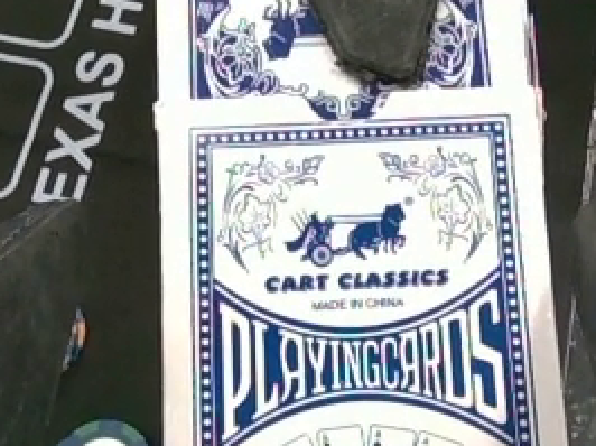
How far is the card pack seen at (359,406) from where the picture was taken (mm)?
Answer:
141 millimetres
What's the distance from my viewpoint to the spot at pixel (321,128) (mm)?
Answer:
147 millimetres
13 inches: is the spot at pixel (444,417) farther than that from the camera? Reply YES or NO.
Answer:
NO
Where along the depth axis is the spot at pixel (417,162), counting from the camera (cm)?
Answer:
14.4 centimetres
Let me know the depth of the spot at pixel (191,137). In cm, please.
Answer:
14.9 centimetres
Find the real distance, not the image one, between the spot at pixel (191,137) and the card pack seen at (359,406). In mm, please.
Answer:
52 millimetres
